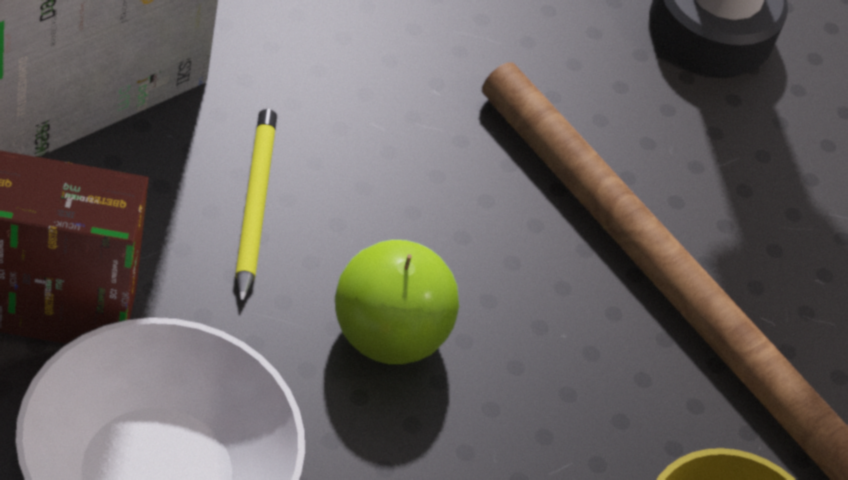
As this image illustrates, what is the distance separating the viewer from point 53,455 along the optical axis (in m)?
1.009

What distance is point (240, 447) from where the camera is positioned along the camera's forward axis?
103.6cm

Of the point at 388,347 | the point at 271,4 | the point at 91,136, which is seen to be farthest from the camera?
the point at 271,4

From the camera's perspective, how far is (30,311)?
1.045 m

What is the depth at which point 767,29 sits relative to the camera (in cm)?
123.5

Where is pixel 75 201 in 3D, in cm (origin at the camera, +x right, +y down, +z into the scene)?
(-16.4, -1.8, 100.2)

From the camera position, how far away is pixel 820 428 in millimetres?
1083

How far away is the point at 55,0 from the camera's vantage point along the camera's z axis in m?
1.042

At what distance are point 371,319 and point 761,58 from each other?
1.094ft

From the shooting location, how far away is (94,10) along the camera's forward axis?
1.069 meters

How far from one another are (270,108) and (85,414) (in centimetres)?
23.1

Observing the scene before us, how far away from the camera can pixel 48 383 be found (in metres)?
1.013

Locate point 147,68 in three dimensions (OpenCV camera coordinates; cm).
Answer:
(-14.7, -9.1, 113.6)

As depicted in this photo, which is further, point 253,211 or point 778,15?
point 778,15

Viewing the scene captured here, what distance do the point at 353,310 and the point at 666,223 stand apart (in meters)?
0.213

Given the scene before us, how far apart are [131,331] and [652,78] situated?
0.372 m

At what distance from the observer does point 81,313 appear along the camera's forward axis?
104.2 cm

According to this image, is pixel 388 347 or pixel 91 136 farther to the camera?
pixel 91 136

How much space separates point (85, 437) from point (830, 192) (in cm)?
45.3

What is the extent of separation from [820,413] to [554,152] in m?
0.206

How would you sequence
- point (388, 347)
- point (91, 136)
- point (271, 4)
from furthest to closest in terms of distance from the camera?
point (271, 4)
point (91, 136)
point (388, 347)

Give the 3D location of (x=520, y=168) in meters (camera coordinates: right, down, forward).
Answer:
(0.054, -0.040, 1.185)

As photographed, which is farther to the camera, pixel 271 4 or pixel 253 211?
pixel 271 4
